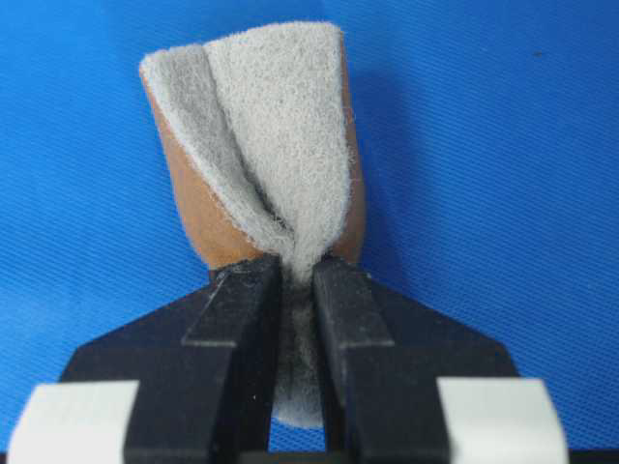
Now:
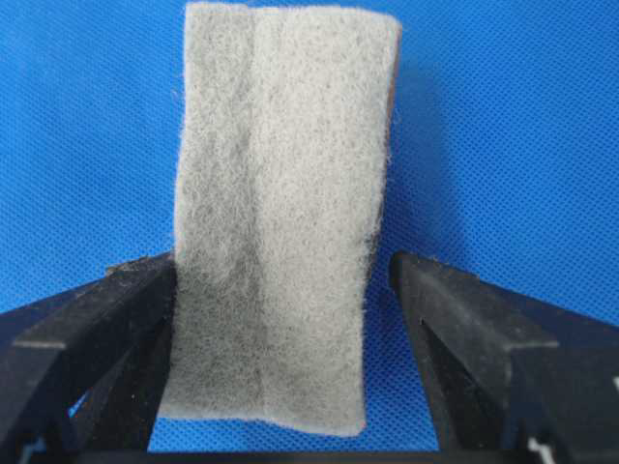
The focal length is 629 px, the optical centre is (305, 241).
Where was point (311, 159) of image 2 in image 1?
moved
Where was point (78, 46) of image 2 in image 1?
out of view
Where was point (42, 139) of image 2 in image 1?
out of view
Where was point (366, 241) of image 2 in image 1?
moved
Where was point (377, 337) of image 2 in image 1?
out of view
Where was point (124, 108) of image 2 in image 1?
out of view
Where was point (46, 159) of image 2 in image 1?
out of view
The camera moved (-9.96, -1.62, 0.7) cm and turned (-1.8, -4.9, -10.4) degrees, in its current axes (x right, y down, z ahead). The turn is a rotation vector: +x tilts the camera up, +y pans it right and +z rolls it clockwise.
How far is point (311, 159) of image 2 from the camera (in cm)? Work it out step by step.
In image 1: it moved, so can't triangulate
Depth by eye ≈ 15.8 cm
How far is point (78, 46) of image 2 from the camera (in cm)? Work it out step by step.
In image 1: out of view, so can't triangulate
Depth by eye ≈ 19.6 cm
